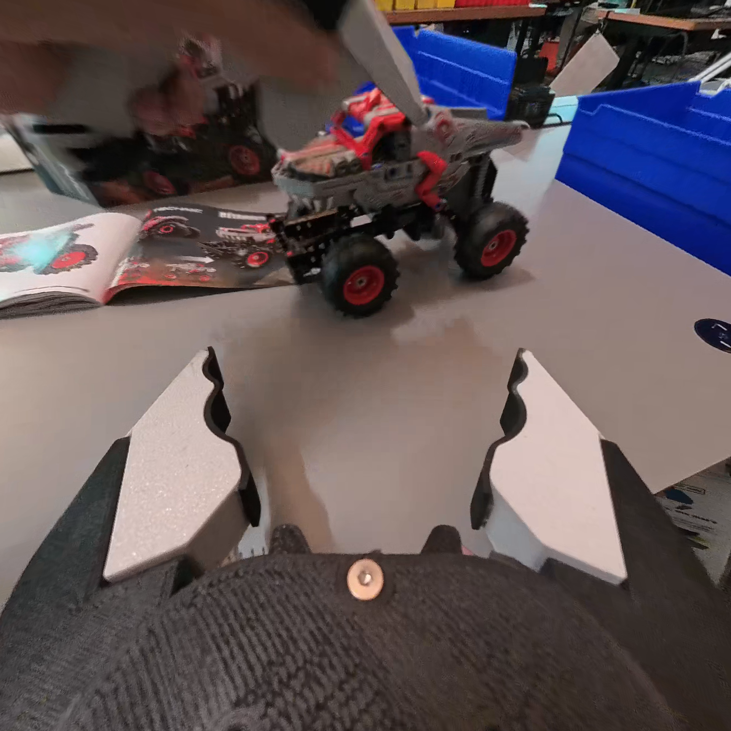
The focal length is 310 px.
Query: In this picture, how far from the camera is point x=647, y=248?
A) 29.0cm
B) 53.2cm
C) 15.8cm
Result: A)
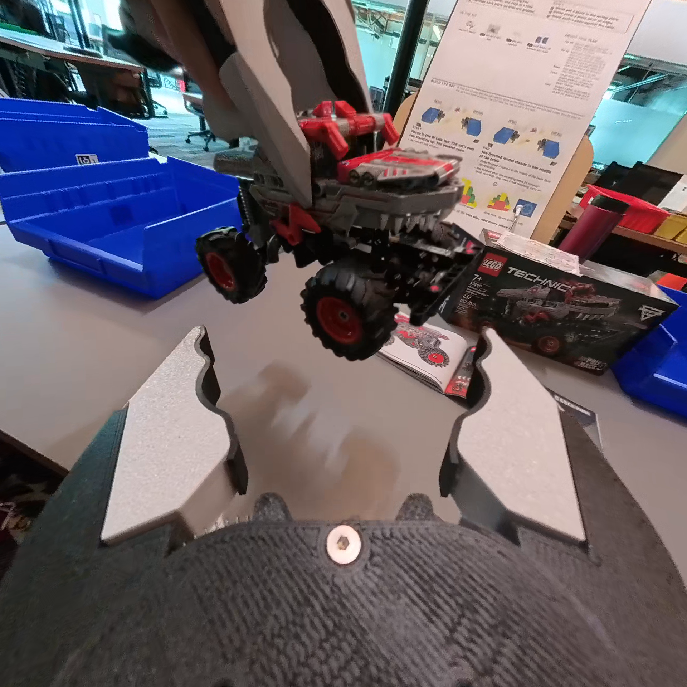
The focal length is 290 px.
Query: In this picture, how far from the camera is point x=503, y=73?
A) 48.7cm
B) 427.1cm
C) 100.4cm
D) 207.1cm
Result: A)
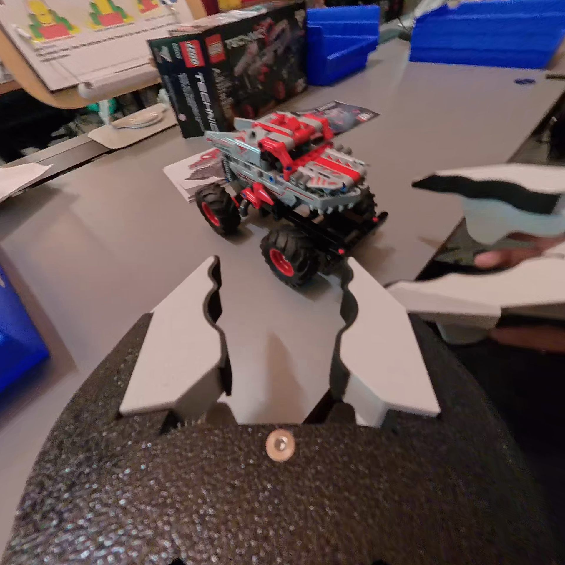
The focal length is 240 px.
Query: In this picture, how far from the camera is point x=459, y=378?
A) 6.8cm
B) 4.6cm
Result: A)
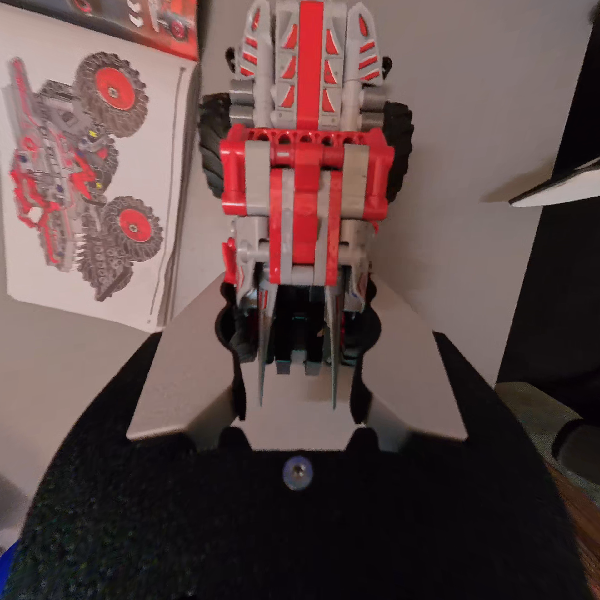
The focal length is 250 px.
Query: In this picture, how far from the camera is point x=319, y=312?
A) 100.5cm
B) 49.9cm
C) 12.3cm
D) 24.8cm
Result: C)
